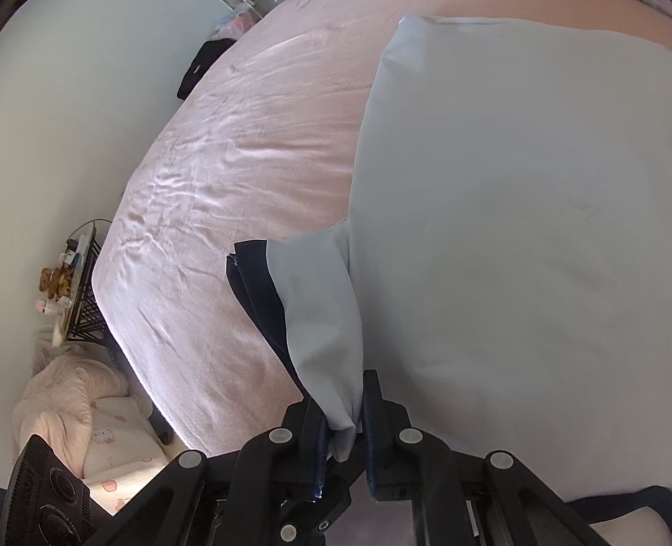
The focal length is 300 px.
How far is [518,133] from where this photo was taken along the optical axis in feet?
0.42

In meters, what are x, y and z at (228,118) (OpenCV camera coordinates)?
(-0.167, -0.243, 0.393)

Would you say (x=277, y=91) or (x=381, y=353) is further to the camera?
(x=277, y=91)

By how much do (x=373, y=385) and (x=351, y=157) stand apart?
0.17 metres

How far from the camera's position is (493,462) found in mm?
60

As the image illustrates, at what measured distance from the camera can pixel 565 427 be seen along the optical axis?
75 millimetres

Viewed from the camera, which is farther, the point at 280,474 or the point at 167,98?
the point at 167,98

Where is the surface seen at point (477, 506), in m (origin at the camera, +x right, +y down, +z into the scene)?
(0.038, 0.062, 0.054)

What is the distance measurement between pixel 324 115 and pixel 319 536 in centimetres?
30.5

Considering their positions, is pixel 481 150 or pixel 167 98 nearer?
pixel 481 150

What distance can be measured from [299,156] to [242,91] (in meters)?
0.31

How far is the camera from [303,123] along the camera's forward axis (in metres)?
0.27

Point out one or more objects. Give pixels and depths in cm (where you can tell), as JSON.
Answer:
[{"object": "black wire basket", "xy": [82, 295]}, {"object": "pale blue T-shirt", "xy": [517, 208], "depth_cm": 11.4}]

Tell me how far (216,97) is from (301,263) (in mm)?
585

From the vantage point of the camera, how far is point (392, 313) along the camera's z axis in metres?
0.13

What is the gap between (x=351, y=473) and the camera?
0.09 meters

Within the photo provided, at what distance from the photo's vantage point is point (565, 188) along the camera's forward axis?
10.5 cm

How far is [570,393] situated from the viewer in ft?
0.26
